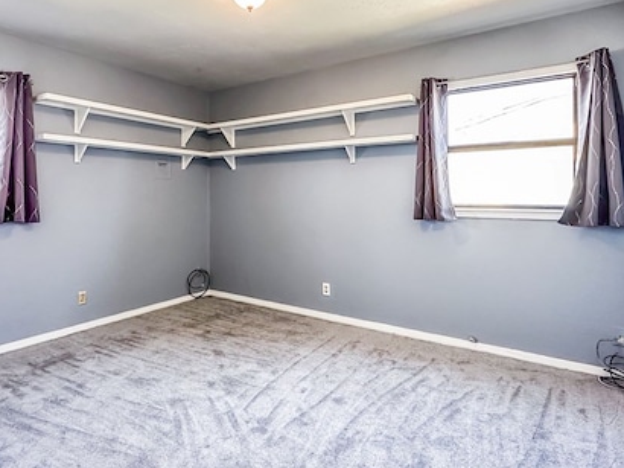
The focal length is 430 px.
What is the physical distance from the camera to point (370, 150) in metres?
3.88

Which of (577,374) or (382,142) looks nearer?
(577,374)

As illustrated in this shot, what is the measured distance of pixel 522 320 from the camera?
3.35 meters

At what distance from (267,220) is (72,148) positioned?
200 centimetres

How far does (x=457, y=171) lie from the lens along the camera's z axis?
3558mm

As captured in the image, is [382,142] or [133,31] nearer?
[133,31]

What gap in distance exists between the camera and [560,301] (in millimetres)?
3225

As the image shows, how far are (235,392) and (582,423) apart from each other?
6.14 ft

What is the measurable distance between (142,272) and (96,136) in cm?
140

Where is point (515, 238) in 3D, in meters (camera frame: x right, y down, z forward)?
(1.46, 0.01, 3.33)

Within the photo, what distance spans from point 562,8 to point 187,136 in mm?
3375

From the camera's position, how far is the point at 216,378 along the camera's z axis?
111 inches

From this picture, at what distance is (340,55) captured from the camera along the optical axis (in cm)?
376

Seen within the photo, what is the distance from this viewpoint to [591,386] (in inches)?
116

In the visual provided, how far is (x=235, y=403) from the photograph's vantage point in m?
2.53

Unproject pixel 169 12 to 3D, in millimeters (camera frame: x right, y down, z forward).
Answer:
(-977, -1511, 2684)

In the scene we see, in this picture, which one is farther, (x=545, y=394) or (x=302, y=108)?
(x=302, y=108)

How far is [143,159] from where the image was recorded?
13.4 feet

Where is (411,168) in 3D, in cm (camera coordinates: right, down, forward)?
(82, -57, 370)

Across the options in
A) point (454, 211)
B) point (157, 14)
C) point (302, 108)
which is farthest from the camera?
point (302, 108)

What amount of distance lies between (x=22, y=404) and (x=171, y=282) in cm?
221

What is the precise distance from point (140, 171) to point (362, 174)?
2183 millimetres

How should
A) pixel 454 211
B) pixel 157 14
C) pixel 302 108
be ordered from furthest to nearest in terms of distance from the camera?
pixel 302 108 > pixel 454 211 > pixel 157 14
